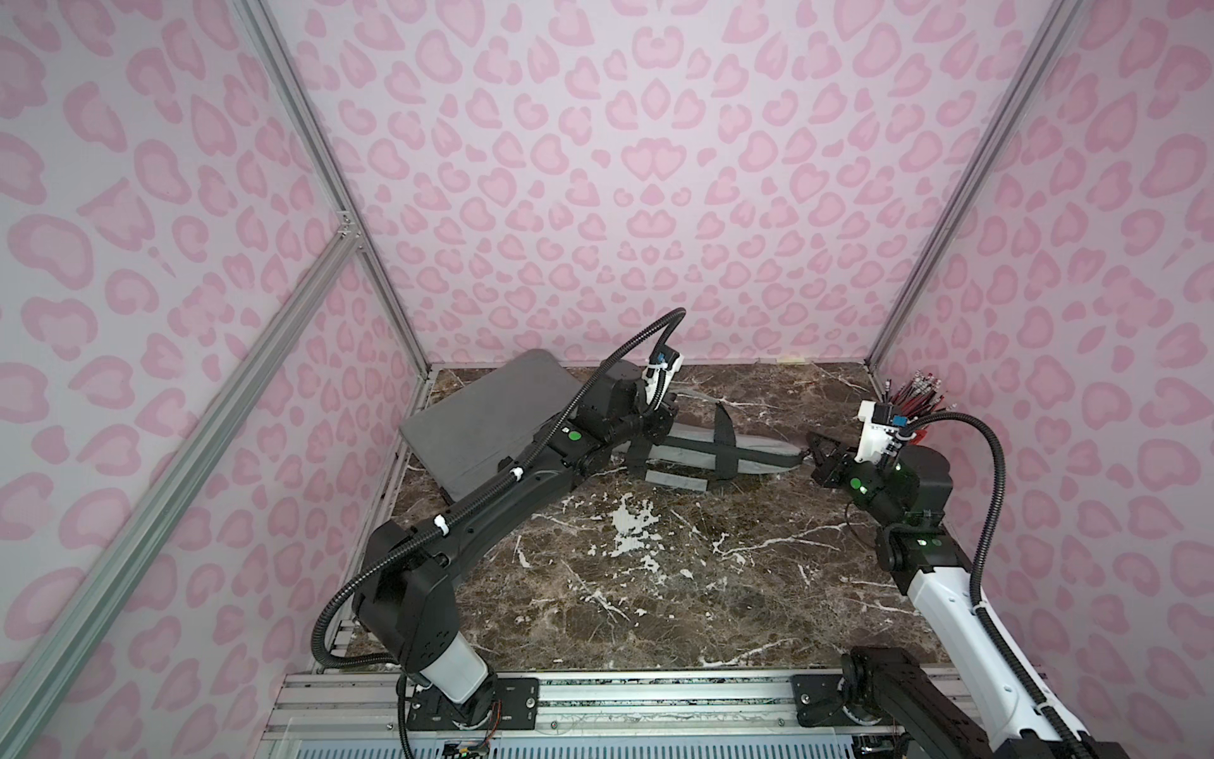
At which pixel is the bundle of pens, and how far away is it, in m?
(916, 391), 0.933 m
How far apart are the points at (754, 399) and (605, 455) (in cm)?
65.9
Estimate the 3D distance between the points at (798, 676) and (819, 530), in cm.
27.6
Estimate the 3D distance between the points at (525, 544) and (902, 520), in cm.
65.3
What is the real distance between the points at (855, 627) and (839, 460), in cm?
35.7
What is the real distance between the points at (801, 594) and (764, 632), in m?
0.10
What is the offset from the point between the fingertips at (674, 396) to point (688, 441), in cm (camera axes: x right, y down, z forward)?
2.4, 7.6, 0.6
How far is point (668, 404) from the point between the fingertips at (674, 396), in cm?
9.7
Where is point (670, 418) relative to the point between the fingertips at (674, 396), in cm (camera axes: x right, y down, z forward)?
-1.7, 3.3, -10.5
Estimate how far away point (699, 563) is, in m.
0.90
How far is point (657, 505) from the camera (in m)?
0.98
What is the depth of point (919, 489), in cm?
57.4
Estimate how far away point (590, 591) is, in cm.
87.1
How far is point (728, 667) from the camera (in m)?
0.79
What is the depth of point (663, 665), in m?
0.79
